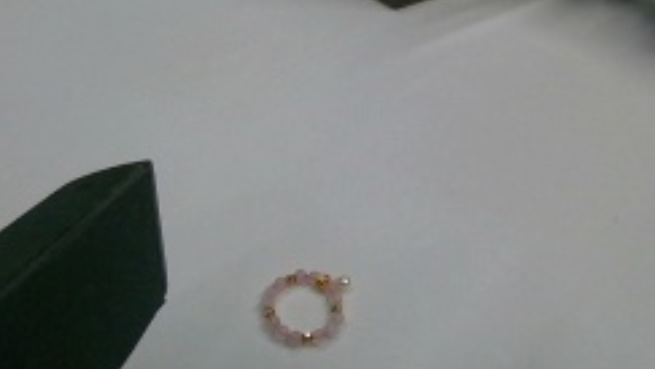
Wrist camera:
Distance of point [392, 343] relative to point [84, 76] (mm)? Roughly 187 millimetres.
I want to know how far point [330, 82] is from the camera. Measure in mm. Roughly 291 millimetres.
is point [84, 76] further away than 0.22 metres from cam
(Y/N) Y.
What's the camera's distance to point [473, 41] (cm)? Roughly 33.5 centimetres.
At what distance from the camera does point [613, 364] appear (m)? Roughly 0.188 metres.
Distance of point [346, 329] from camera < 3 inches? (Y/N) N.
